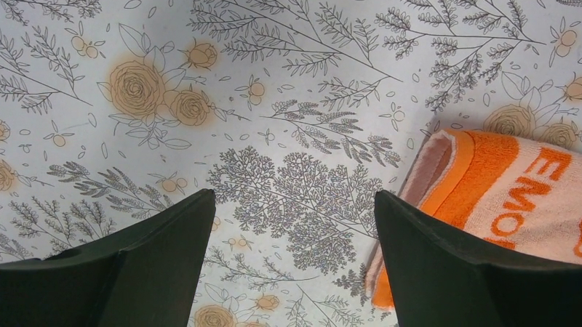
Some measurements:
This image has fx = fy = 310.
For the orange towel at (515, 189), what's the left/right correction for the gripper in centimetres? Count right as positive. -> +16.8
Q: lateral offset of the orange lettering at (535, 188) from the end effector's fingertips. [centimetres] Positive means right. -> +18.3
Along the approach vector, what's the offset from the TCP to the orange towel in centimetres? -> 5.3
